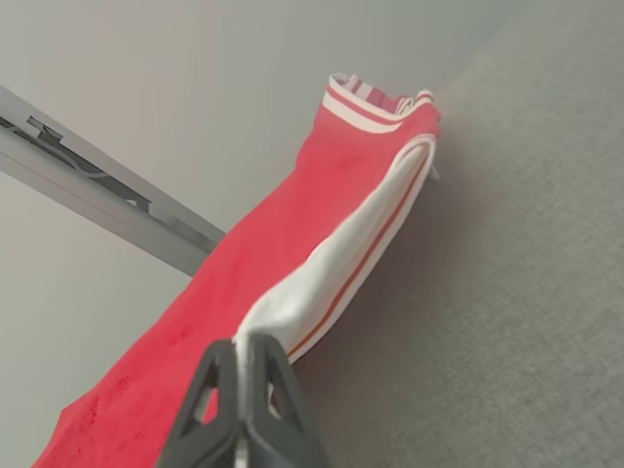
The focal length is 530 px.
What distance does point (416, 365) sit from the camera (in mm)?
191

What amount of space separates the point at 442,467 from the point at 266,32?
1.388ft

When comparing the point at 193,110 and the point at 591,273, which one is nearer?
the point at 591,273

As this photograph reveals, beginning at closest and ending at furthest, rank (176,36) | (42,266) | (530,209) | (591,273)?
(591,273), (530,209), (176,36), (42,266)

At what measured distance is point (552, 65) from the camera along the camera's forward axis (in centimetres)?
24.4

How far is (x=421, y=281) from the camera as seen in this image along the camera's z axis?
0.216 m

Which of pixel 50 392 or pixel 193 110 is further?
pixel 50 392

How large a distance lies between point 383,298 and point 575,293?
0.077 metres

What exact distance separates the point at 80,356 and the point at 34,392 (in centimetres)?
9.7

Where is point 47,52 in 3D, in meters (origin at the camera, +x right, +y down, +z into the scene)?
(-0.232, -0.161, 0.461)

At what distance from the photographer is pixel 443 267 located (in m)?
0.213

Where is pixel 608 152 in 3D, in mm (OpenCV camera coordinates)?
(96, -26, 191)

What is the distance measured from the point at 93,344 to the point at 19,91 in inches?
12.73

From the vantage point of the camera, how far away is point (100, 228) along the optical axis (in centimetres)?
56.0

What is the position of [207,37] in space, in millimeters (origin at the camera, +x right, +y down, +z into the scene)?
(-94, -172, 484)

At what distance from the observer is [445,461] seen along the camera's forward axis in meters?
0.160

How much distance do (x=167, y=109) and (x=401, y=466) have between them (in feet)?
1.405

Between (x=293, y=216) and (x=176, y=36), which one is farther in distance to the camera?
(x=176, y=36)

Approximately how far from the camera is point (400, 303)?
0.710ft

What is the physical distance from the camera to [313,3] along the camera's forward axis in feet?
1.602

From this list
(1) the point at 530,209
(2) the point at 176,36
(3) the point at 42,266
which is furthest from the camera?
(3) the point at 42,266

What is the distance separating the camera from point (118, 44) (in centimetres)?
47.1

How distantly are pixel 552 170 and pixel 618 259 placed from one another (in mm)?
50
